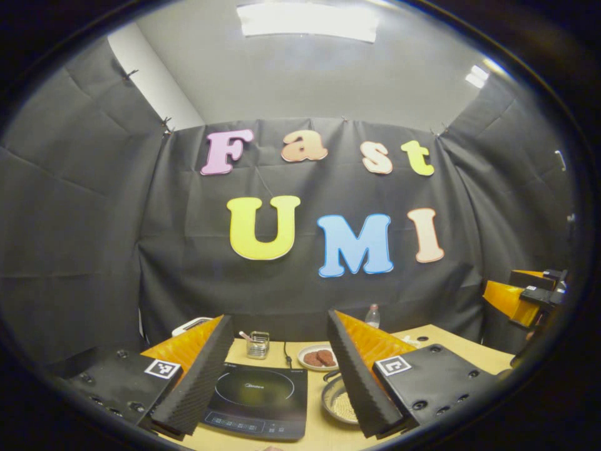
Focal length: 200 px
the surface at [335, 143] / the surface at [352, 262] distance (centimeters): 75.0
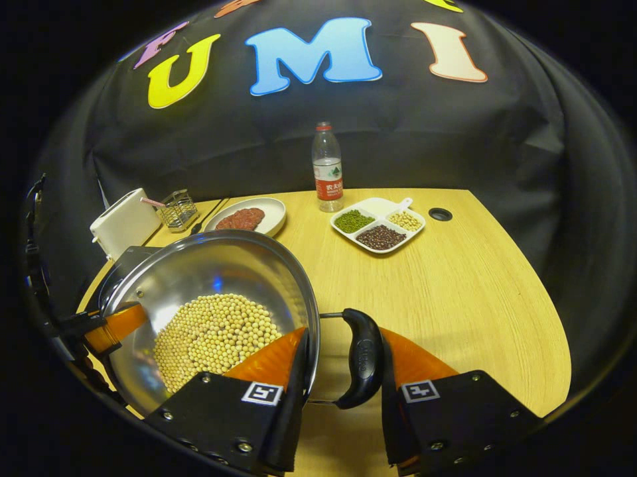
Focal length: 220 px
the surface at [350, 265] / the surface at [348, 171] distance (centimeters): 32.6
